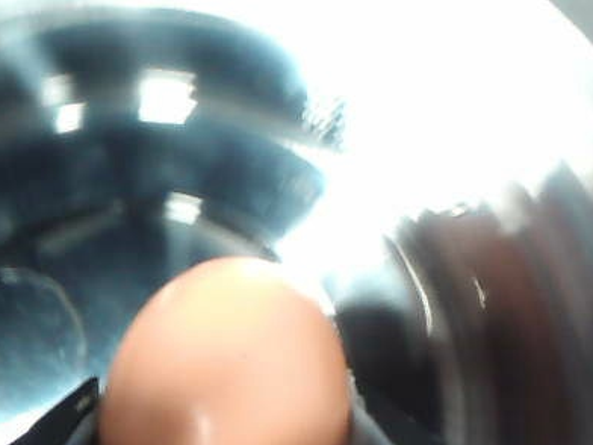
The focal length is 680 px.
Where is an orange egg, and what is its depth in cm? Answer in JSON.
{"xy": [226, 407], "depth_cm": 9.9}
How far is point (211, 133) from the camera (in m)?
0.184
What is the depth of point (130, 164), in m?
0.190
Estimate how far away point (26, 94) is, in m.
0.176
